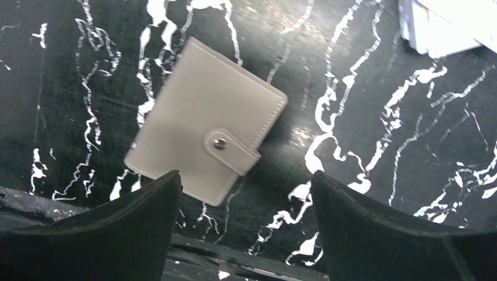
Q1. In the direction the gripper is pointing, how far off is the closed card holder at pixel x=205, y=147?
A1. 3.6 cm.

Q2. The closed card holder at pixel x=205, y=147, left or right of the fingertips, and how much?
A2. 2.9 cm to the left.

